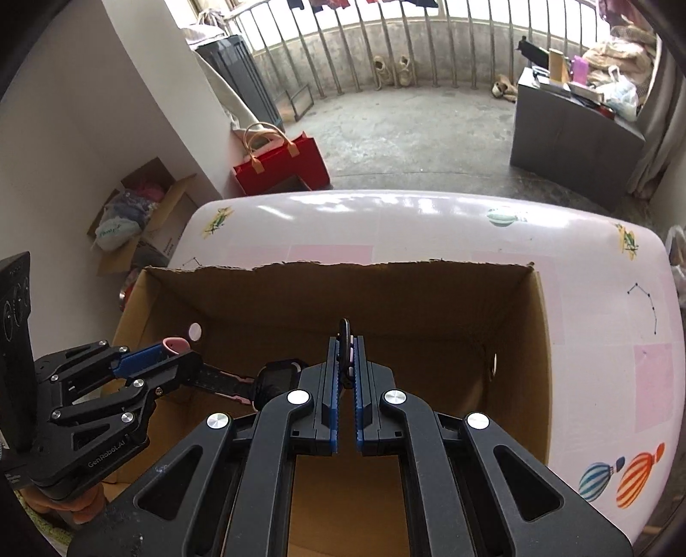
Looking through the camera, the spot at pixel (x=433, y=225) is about 10in away.
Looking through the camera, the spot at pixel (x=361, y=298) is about 6in away.
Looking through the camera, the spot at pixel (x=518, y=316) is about 5in away.
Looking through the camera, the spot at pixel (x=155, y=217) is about 28in away.
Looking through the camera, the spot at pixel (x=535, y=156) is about 31in away.
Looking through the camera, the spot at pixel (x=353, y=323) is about 8in away.
